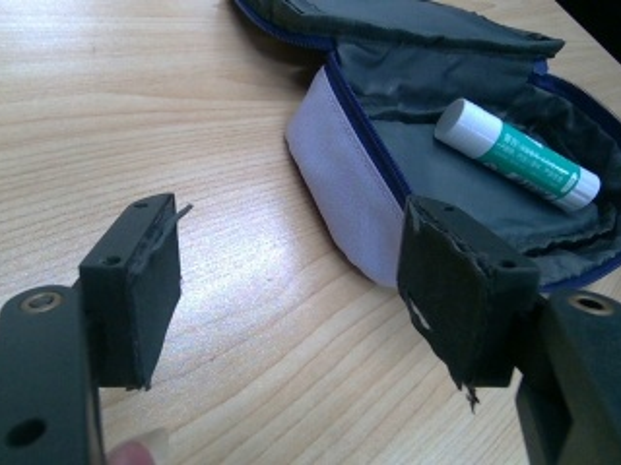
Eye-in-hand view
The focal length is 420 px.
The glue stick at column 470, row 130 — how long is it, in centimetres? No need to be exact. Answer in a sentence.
From one end to the other, the glue stick at column 470, row 130 is roughly 10 cm.

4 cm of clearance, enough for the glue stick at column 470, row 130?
Yes.

